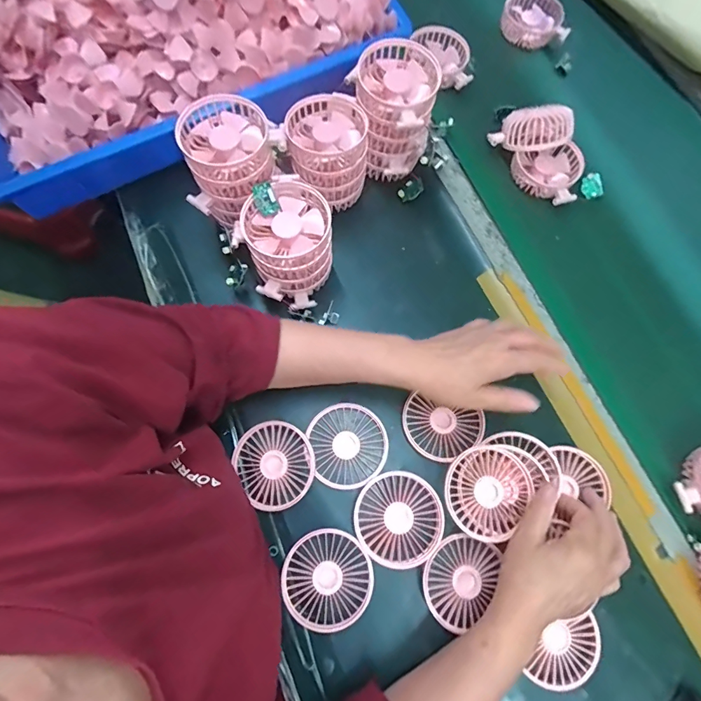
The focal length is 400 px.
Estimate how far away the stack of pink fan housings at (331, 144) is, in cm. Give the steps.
Edges: (333, 93), (333, 211)
Physical size ≈ 14.3 cm
Apparent size = 211 - 93 = 118 px
Depth = focal length × physical size / apparent size = 400 × 14.3 / 118 = 48.5 cm
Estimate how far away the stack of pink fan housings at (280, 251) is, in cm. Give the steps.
Edges: (294, 176), (294, 309)
Physical size ≈ 14.9 cm
Apparent size = 309 - 176 = 133 px
Depth = focal length × physical size / apparent size = 400 × 14.9 / 133 = 44.8 cm
